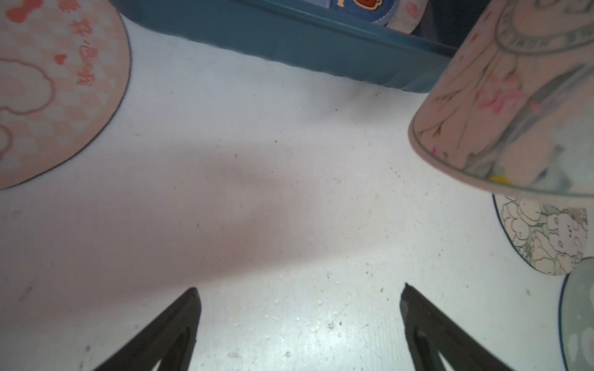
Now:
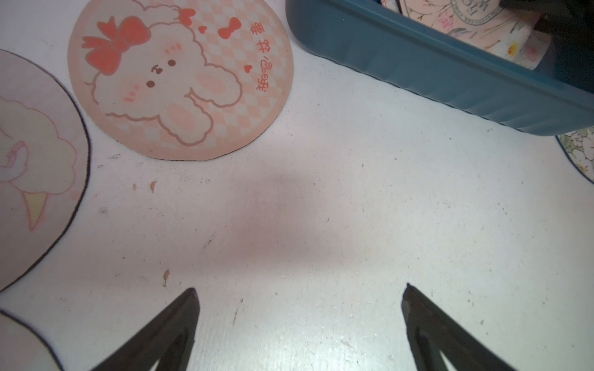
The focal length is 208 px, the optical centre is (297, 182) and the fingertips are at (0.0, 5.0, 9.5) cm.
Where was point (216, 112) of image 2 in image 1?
[16, 122]
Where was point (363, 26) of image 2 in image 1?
out of view
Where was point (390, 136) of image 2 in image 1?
[267, 117]
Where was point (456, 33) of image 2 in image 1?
out of view
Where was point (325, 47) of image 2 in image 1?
[165, 26]
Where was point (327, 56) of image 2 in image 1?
[175, 33]
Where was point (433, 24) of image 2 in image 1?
out of view
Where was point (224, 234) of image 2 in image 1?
[51, 275]
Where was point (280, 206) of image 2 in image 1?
[130, 223]
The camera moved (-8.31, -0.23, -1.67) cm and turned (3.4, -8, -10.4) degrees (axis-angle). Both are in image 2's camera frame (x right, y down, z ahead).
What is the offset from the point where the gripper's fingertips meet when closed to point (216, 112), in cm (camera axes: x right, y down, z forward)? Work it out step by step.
In image 1: (16, 122)
Lens distortion: small
Without the rotation = (16, 122) rotated by (-3.4, 8, 10.4) degrees = (101, 104)
Disparity in x = 101 - 216 = -115 px
Pixels from centre = 101 - 297 = -196 px
Depth = (focal length × move right - pixels from centre × move ahead) / disparity = (208 × (-8.31) - (-196) × (-1.67)) / (-115) = (-1728.48 - 327.32) / (-115) = -2055.8 / (-115) = 17.9 cm
Right of the camera ≈ -7.0 cm
Down from the camera ≈ -5.6 cm
Offset = (right, down, depth) - fingertips = (-7.0, -5.6, 17.9) - (0.0, 5.0, 9.5) = (-7.0, -10.6, 8.4) cm
Is that point where the fingertips would close? no
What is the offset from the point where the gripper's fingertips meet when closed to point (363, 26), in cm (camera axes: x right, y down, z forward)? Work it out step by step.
In image 1: out of view, so can't triangulate
Depth ≈ 15.0 cm
Right of the camera ≈ 4.8 cm
Down from the camera ≈ -10.6 cm
Offset = (right, down, depth) - fingertips = (4.8, -10.6, 15.0) - (0.0, 5.0, 9.5) = (4.8, -15.6, 5.5) cm
Is that point where the fingertips would close? no
